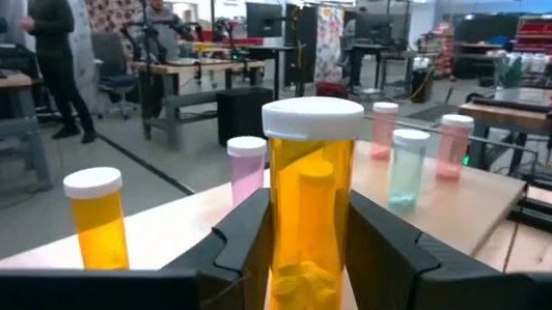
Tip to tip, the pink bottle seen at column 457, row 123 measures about 6.3 centimetres.
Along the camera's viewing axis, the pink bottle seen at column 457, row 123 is 31.5 centimetres out.
